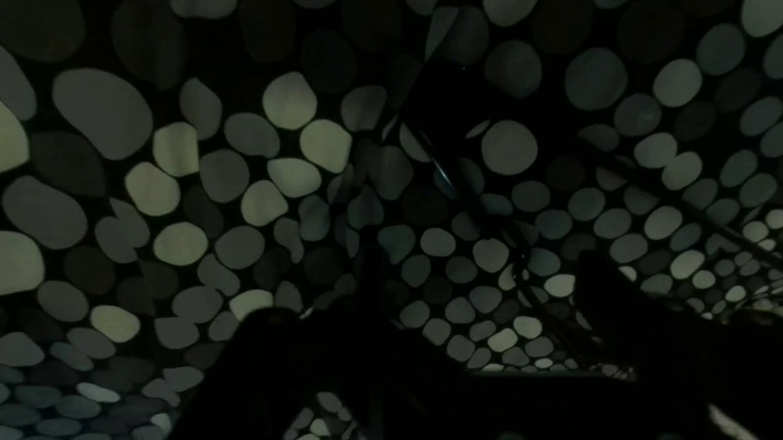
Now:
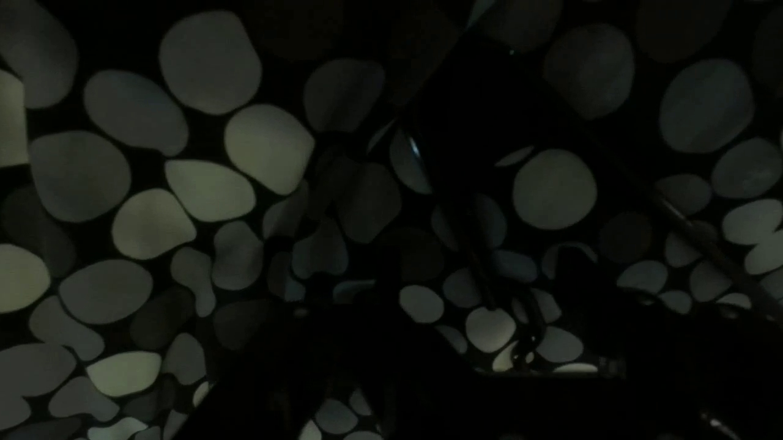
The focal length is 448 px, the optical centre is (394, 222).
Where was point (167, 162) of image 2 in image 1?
[269, 162]
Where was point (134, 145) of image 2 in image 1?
[250, 154]
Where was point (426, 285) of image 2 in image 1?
[439, 226]
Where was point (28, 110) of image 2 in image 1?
[199, 141]
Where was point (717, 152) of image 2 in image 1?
[613, 107]
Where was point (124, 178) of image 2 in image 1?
[246, 175]
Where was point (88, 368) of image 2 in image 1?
[230, 302]
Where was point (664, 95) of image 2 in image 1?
[564, 76]
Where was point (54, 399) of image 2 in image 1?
[211, 327]
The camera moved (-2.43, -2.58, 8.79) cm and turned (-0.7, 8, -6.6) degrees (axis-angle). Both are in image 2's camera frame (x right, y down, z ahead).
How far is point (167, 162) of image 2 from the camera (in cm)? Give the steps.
Match in image 1: (269, 162)
Lens distortion: small
Corrected for the turn = (269, 162) rotated by (0.7, -8, 6.6) degrees = (207, 135)
Shift in x = 207 - 167 = 40 px
Pixels from centre = 207 - 394 = -187 px
Depth = (focal length * move right - pixels from centre * move ahead) / shift = (448 * (-2.43) - (-187) * 8.79) / 40 = (-1088.64 - (-1643.73)) / 40 = 555.09 / 40 = 13.9 cm
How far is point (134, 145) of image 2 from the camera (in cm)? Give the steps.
Match in image 1: (250, 154)
Lens distortion: small
Corrected for the turn = (250, 154) rotated by (0.7, -8, 6.6) degrees = (187, 124)
Shift in x = 187 - 134 = 53 px
Pixels from centre = 187 - 394 = -207 px
Depth = (focal length * move right - pixels from centre * move ahead) / shift = (448 * (-2.43) - (-207) * 8.79) / 53 = (-1088.64 - (-1819.53)) / 53 = 730.89 / 53 = 13.8 cm
